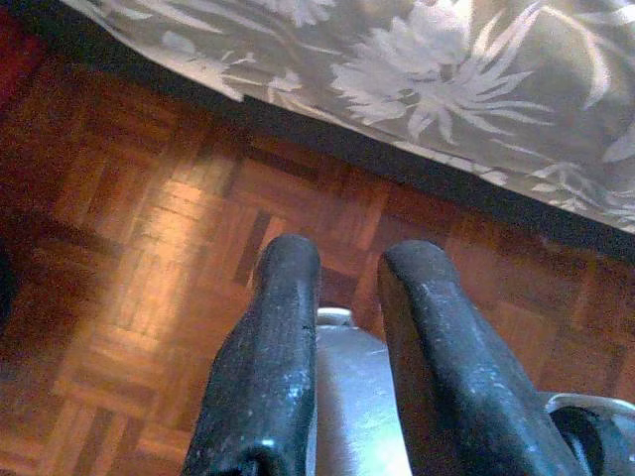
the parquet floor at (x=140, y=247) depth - 65 centimetres
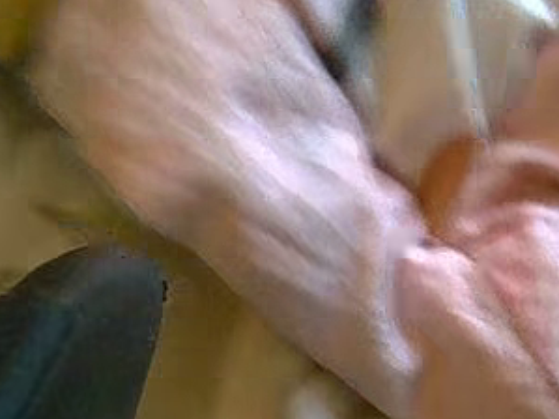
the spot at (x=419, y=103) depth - 14 centimetres
